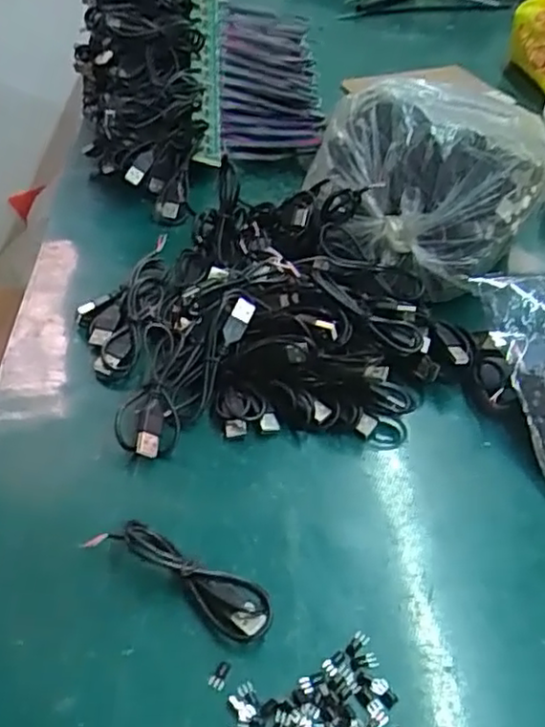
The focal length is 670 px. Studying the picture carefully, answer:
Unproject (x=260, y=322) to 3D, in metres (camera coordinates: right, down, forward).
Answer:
(-0.008, -0.027, 0.435)

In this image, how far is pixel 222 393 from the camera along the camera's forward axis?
0.419 metres

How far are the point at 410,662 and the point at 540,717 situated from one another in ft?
0.199

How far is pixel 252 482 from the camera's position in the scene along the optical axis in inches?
15.07

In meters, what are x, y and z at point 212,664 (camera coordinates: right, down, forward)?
(-0.027, 0.138, 0.306)

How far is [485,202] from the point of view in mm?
444

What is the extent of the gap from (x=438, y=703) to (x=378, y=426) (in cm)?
16.1

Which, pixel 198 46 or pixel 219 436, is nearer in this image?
pixel 219 436

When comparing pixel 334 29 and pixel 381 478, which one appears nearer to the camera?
pixel 381 478

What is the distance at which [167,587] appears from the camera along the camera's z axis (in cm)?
33.0

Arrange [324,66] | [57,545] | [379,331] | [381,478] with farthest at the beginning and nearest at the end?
1. [324,66]
2. [379,331]
3. [381,478]
4. [57,545]

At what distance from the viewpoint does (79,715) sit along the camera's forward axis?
0.286 m

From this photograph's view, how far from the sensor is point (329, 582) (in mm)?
338

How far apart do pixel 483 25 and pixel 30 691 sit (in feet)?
3.476

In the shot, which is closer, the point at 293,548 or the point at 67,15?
the point at 293,548

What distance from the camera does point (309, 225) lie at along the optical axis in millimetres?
476

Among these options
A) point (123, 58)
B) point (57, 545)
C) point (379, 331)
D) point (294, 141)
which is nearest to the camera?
point (57, 545)

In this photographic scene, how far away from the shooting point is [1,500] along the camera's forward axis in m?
0.362

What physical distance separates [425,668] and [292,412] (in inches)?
6.42

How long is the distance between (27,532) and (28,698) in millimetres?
84

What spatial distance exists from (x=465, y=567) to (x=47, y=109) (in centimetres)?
116.8

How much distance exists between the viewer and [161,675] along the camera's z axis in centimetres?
30.1

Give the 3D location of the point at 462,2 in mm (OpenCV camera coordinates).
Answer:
(263, -501, 919)
